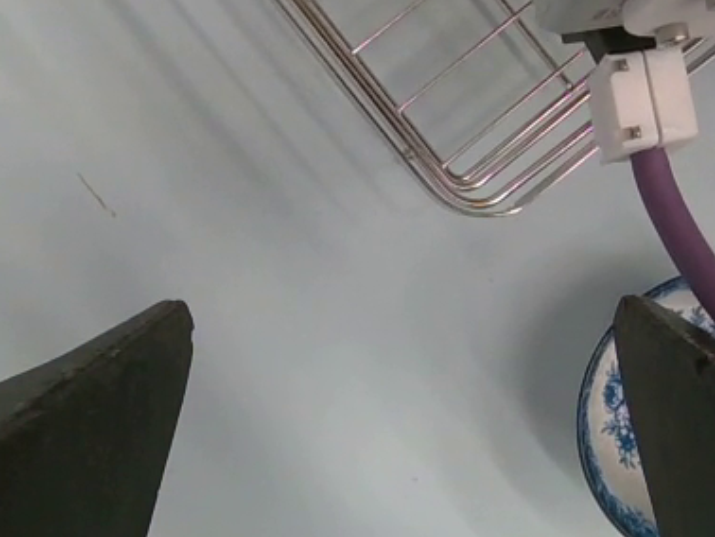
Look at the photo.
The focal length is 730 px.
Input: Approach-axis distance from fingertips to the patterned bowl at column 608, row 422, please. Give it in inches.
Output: Ignoring sideways offset, the patterned bowl at column 608, row 422 is ahead of the fingertips along the gripper's axis by 2.0 in.
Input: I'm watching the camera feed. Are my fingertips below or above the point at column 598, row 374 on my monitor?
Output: The fingertips appear above the point at column 598, row 374 in the picture.
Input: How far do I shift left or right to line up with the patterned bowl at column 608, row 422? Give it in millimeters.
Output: I need to move sideways to line up with the patterned bowl at column 608, row 422, and the move is 84 mm to the right.
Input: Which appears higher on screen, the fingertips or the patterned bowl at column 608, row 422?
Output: The fingertips are higher in the photo.
